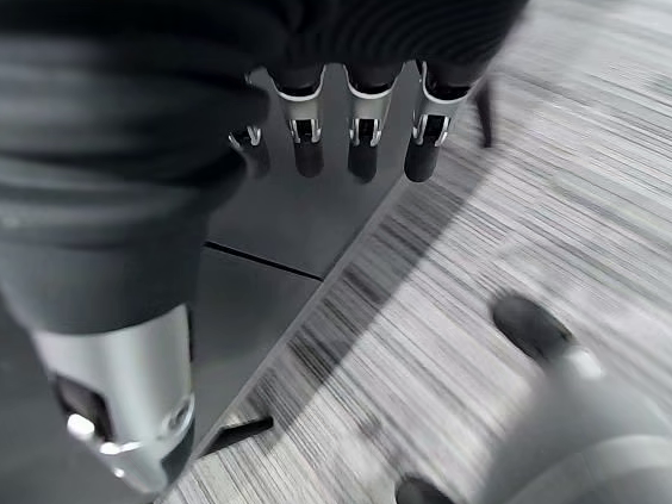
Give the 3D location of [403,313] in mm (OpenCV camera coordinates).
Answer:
(118, 110, 662)

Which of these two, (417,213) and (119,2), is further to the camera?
(417,213)

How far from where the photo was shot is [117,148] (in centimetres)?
4.6

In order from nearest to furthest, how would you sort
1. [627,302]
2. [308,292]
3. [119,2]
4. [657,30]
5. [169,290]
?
[119,2], [169,290], [308,292], [627,302], [657,30]

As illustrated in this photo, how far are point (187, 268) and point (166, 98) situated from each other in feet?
0.09

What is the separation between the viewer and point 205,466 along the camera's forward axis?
749mm

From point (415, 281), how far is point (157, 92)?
25.55 inches

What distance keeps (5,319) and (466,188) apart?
0.65 m

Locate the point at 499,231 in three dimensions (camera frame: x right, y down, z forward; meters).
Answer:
(0.273, -0.033, 0.634)

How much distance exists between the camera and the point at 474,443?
56.1 cm

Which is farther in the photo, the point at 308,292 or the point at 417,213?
the point at 417,213

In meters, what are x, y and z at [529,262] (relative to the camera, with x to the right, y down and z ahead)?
(0.307, 0.018, 0.602)

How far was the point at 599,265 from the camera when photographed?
562 mm

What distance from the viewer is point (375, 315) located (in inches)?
26.87

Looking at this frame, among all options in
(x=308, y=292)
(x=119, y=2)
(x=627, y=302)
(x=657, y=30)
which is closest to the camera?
(x=119, y=2)

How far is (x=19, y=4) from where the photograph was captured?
36 mm

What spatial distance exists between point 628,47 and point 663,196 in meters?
0.27

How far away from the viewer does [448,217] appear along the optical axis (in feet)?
2.23

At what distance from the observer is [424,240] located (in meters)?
0.69

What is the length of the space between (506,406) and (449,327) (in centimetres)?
14.0

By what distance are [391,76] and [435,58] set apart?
5.3 cm

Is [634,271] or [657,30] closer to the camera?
[634,271]

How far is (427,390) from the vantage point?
610 millimetres
